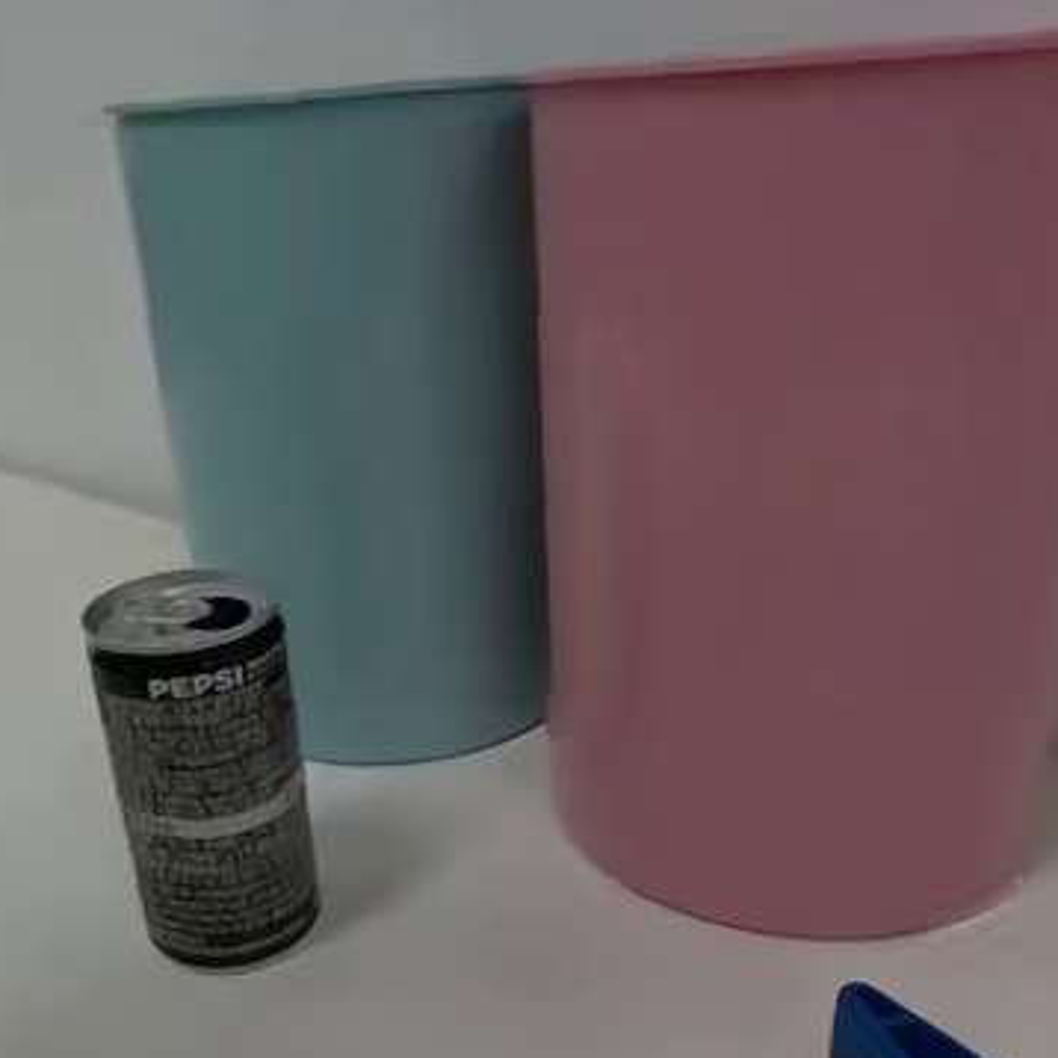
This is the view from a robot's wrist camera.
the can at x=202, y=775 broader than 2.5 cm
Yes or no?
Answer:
Yes
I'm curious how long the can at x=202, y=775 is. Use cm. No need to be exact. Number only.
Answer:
11
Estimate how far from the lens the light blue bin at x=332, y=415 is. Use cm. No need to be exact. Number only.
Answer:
37
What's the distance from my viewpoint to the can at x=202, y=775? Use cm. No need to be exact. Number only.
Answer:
30
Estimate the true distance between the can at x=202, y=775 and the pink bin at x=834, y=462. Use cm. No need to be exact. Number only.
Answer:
17
